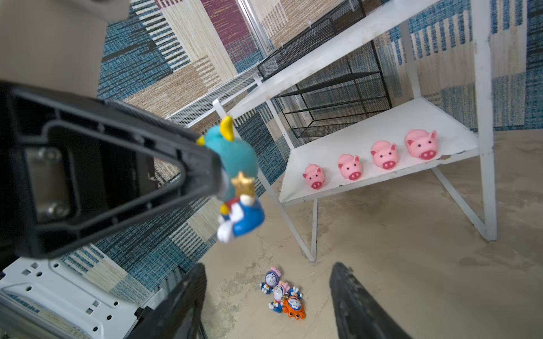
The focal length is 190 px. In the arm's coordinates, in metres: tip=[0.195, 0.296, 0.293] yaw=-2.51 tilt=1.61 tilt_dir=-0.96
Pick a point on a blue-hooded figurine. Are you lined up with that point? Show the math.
Blue-hooded figurine: pixel (242, 212)
Spot straight below the gripper: (266, 275)
Error right in the image ≈ 0.008 m, after correcting for the viewing angle (in raw pixels, the point is left of the landing spot)
Error up in the image ≈ 0.002 m
Image right, in the arm's axes = (cos(yaw), sin(yaw)) = (cos(-2.51), sin(-2.51)) = (-0.807, -0.590)
Image up, in the arm's axes = (-sin(yaw), cos(yaw)) = (0.590, -0.807)
Move = error right * image right + error up * image up = 0.008 * (-0.807, -0.590) + 0.002 * (0.590, -0.807) = (-0.005, -0.006) m
Target = tip + move = (0.195, 0.296) + (-0.005, -0.006) = (0.190, 0.290) m
Length of the move = sqrt((-0.005)^2 + (-0.006)^2) = 0.008 m
Lined up (within 0.02 m)? 0.008 < 0.02, so yes
